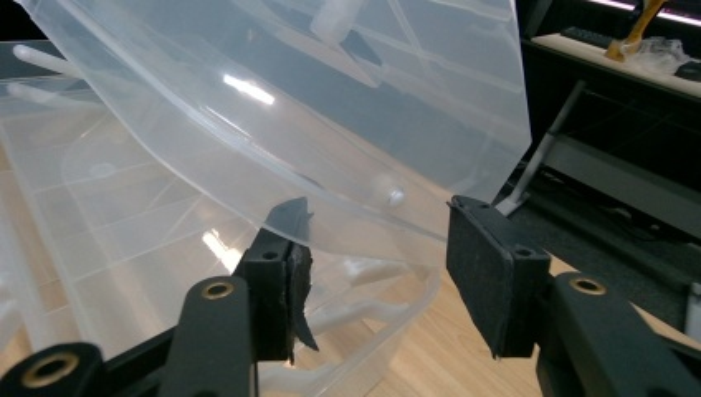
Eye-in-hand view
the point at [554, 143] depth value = 145.2 cm.
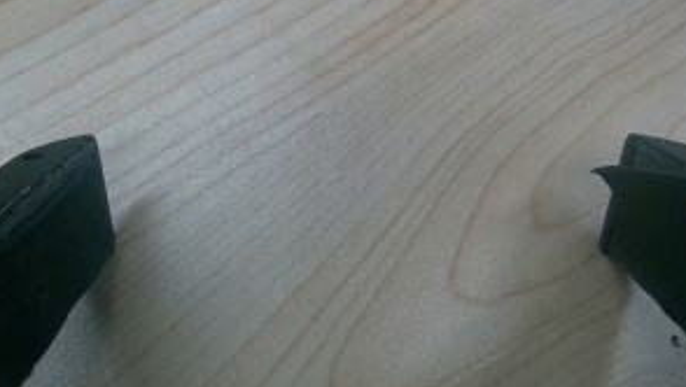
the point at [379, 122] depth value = 10.9 cm.
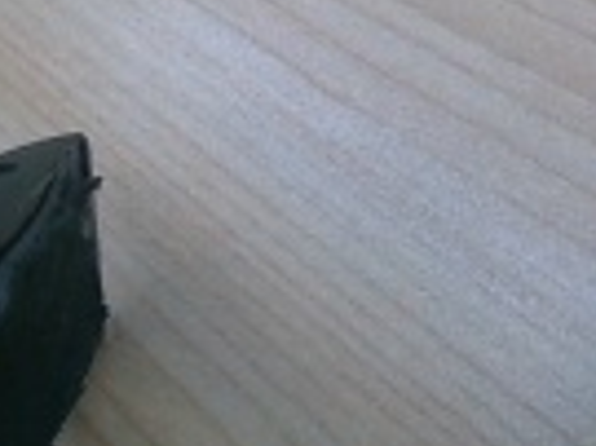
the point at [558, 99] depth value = 12.0 cm.
